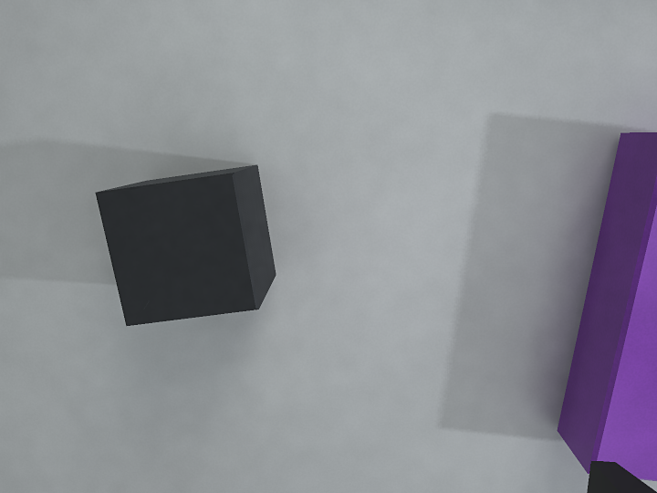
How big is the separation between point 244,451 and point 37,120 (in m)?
0.155

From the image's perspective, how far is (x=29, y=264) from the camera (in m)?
0.209

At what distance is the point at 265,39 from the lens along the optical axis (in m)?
0.189

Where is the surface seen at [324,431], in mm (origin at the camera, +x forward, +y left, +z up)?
(220, 2, -77)

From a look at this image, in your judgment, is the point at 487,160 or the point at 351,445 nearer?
the point at 487,160

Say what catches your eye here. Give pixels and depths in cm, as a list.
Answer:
- block (189, 245): 16.1 cm

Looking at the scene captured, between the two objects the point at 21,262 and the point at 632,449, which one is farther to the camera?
the point at 21,262

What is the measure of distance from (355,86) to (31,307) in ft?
0.510

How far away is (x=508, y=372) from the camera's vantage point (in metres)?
0.212

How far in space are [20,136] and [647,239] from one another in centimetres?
22.4

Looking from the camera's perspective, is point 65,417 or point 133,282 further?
point 65,417

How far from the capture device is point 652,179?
0.168 m

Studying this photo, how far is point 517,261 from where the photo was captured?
20.3 cm

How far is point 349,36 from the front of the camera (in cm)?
18.8

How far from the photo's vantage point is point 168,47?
19.1cm

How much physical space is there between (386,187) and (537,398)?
4.18 inches

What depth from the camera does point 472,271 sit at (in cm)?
20.4

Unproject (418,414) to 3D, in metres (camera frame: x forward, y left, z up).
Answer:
(0.217, -0.037, -0.069)
